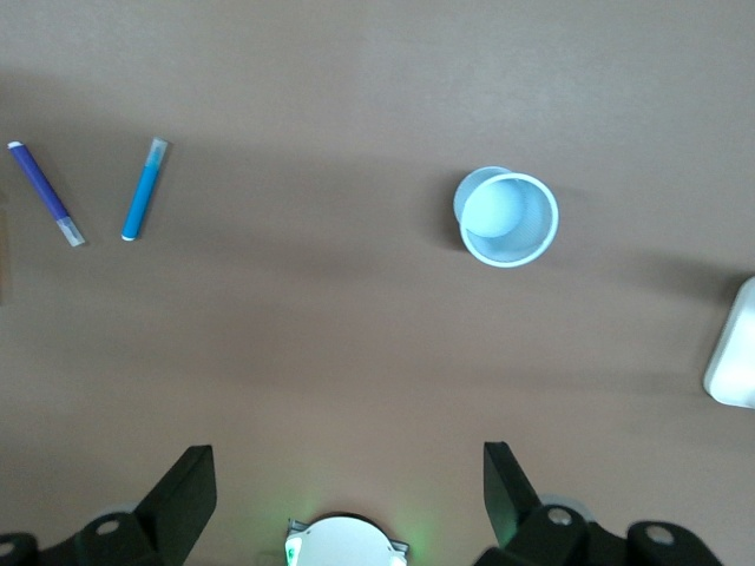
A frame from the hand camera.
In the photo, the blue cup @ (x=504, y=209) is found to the right of the gripper.
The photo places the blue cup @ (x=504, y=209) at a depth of fifty-one centimetres.
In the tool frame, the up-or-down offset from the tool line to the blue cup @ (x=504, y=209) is ten centimetres up.
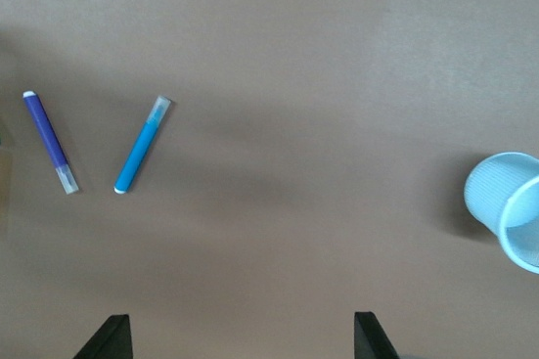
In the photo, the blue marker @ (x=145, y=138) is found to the left of the gripper.
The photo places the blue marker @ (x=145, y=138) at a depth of forty-four centimetres.
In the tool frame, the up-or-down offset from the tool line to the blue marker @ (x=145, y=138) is eight centimetres up.
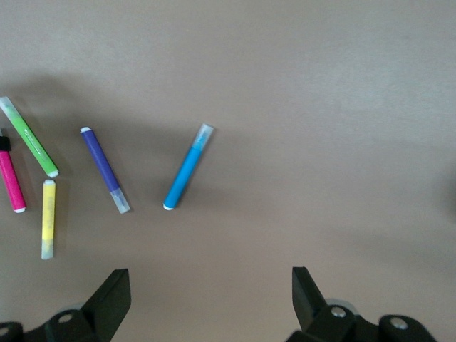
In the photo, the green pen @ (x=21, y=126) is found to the left of the gripper.
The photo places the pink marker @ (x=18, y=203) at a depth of forty-three centimetres.
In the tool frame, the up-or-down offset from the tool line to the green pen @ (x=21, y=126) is ten centimetres up.
